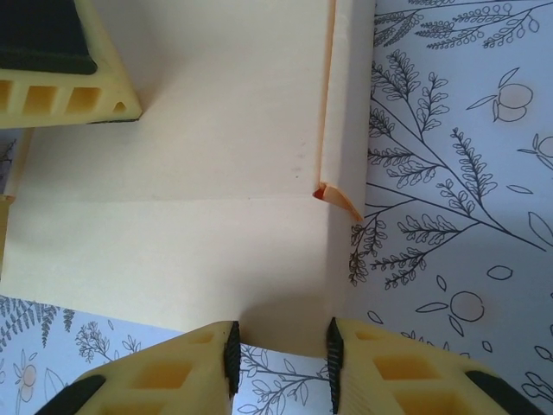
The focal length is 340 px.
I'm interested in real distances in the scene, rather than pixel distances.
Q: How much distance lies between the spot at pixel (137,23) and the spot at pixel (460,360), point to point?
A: approx 15.8 centimetres
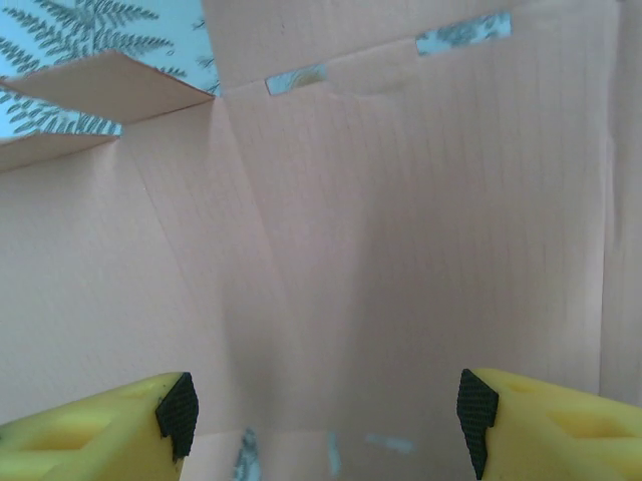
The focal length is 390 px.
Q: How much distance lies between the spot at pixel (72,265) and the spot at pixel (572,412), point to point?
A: approx 23.0 centimetres
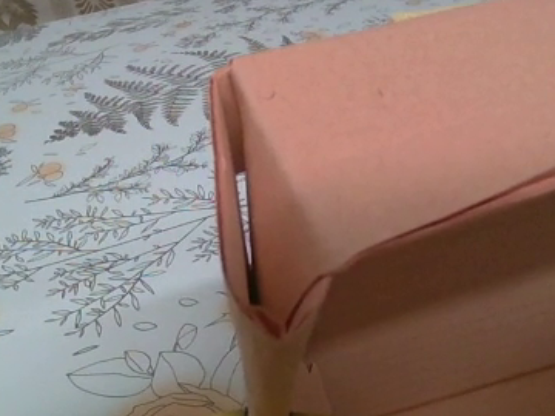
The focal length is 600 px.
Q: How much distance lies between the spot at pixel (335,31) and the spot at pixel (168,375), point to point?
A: approx 26.3 centimetres
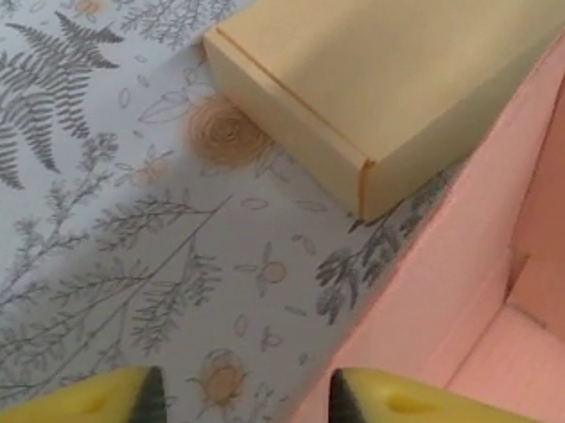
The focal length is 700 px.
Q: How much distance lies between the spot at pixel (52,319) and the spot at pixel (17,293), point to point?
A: approx 2.1 centimetres
